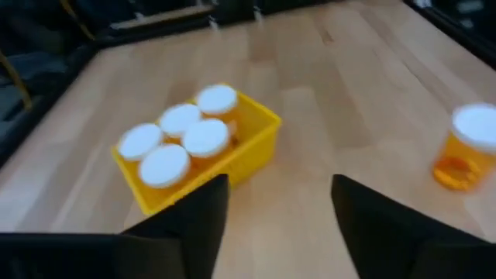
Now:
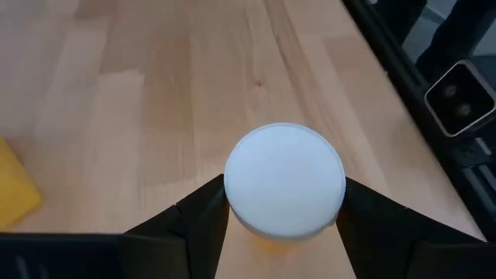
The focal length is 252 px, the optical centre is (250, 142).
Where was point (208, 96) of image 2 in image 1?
[365, 98]
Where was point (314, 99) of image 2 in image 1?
[449, 96]
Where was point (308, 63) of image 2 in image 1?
[435, 76]
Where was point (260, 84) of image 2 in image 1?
[401, 89]
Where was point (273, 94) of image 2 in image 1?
[414, 95]
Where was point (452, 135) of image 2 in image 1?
out of view
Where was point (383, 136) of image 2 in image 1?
out of view
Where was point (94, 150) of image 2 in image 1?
[295, 130]
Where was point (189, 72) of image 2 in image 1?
[345, 85]
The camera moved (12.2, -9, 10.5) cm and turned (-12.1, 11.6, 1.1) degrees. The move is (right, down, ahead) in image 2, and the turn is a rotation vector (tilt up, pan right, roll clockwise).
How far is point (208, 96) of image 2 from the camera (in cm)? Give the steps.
Match in image 1: (365, 98)
Lens distortion: small
Corrected for the turn = (365, 98) rotated by (12.1, -11.6, -1.1) degrees = (311, 43)
Parallax in x = 311 − 208 = 103 px
Pixels from centre = 311 − 250 = 61 px
Depth = (focal length × move right − pixels from centre × move ahead) / parallax = (252 × 12.2 − 61 × 10.5) / 103 = (3074.4 − 640.5) / 103 = 2433.9 / 103 = 23.6 cm
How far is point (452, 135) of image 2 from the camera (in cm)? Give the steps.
Match in image 1: out of view, so can't triangulate
Estimated depth ≈ 17.9 cm
